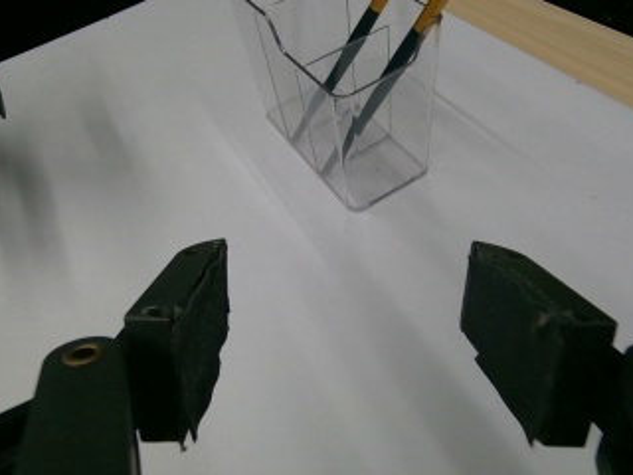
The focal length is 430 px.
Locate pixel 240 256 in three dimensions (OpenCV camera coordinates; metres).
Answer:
(-0.047, 0.011, 0.262)

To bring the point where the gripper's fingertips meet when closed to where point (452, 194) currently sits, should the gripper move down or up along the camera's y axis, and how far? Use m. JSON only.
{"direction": "up", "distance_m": 0.032}

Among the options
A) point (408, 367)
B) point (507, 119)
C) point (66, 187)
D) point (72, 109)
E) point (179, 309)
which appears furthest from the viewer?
point (72, 109)

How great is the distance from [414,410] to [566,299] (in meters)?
0.14

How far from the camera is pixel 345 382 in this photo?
0.686 feet

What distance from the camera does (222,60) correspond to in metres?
0.39

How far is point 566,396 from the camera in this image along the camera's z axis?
6.9 centimetres

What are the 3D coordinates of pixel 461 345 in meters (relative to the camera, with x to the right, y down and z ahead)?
(0.071, 0.053, 0.211)

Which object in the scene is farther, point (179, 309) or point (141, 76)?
point (141, 76)

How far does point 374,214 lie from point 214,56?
0.795 feet

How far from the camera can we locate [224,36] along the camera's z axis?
414mm

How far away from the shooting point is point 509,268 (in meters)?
0.08

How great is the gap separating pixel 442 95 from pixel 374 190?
0.366ft

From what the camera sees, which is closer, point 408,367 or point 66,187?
point 408,367

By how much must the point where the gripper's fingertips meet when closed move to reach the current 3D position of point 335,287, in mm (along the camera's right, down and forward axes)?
(5, 21, 127)

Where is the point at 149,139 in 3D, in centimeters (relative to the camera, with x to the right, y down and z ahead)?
(-13.5, -7.9, 34.3)

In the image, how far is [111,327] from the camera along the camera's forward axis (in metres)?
0.25

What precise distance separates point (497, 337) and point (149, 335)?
6.5cm

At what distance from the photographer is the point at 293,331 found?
22.8 centimetres

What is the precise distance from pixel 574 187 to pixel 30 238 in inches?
14.18

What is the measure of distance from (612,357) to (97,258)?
286 millimetres

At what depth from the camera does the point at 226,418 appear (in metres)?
0.21

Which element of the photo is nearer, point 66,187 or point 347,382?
point 347,382

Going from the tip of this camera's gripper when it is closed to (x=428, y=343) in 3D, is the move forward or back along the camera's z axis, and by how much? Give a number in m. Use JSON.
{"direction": "forward", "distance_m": 0.101}

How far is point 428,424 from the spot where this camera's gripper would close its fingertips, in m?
0.12

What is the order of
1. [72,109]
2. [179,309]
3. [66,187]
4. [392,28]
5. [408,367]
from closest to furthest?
[179,309], [408,367], [392,28], [66,187], [72,109]

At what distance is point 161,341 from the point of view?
0.217ft
